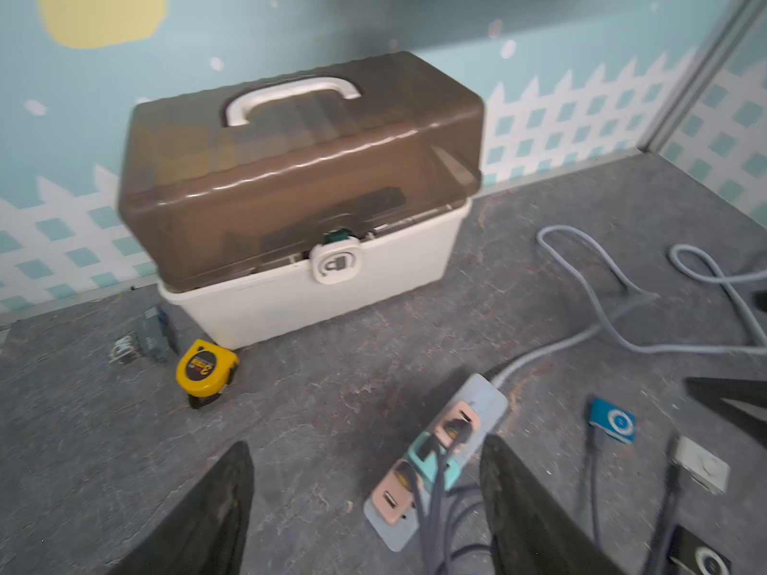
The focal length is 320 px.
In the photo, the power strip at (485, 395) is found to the right of the gripper.
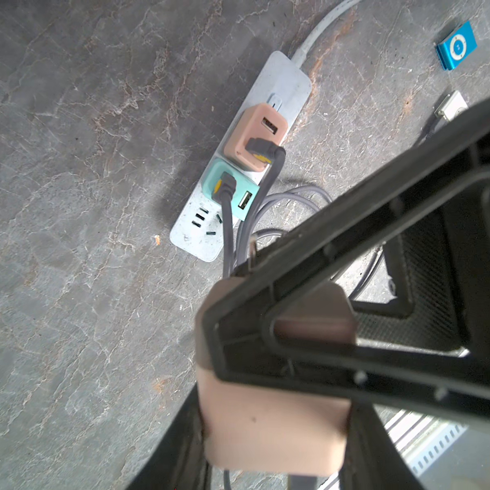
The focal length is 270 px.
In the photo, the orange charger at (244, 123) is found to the left of the gripper.
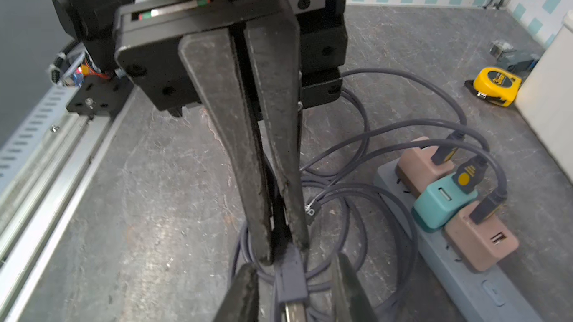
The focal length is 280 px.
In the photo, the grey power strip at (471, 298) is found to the right of the gripper.
